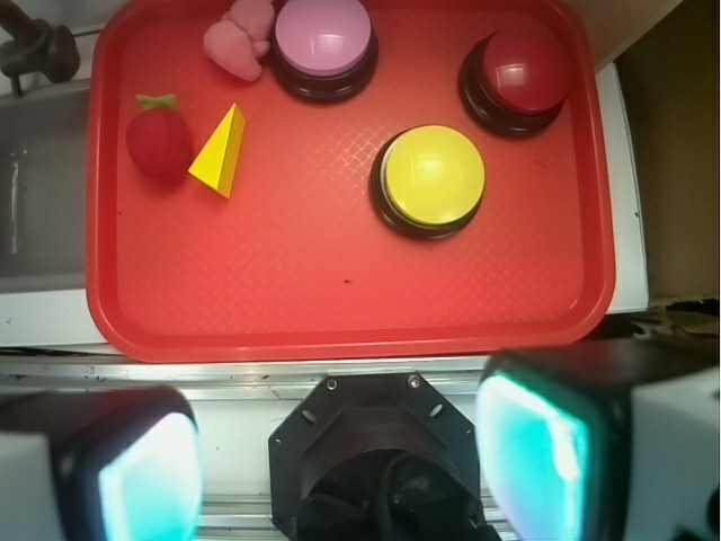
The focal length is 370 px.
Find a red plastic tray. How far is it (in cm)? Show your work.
Pixel: (339, 306)
Endpoints: (88, 181), (606, 181)
Size in the image = 606 - 88 = 518 px
Real size ≈ 41.0 cm
Depth = focal length · real size / size in the image = 370 · 41.0 / 518 = 29.3 cm
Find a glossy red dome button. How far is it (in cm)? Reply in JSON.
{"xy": [523, 69], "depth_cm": 26.8}
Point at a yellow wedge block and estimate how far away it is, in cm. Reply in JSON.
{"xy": [221, 152], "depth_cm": 26.1}
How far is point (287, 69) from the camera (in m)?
0.272
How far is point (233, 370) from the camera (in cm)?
29.1
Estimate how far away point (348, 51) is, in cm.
26.3
